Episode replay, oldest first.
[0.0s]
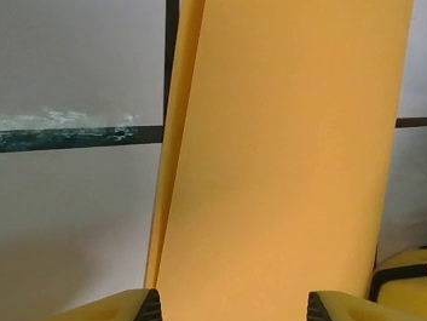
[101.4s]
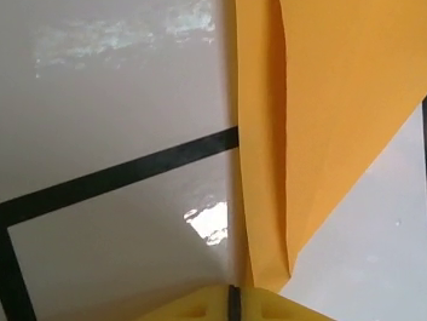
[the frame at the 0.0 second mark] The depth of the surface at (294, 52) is 13.7 centimeters.
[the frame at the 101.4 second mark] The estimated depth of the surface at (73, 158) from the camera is 7.6 centimeters.
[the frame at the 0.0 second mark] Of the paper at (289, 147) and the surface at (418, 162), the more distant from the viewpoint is the surface at (418, 162).
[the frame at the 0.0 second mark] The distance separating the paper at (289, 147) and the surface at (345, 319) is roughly 7.0 centimeters.
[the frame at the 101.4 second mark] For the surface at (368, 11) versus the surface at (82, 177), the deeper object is the surface at (368, 11).
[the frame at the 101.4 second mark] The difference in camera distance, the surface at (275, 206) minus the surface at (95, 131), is 2.0 centimeters.
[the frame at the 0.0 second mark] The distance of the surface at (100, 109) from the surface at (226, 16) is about 4.2 centimeters.
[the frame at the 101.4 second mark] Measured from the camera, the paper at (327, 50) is 9.6 centimeters away.
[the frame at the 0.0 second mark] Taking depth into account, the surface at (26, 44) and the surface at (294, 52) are 7.7 centimeters apart.
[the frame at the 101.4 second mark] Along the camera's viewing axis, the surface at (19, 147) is 7.2 centimeters out.
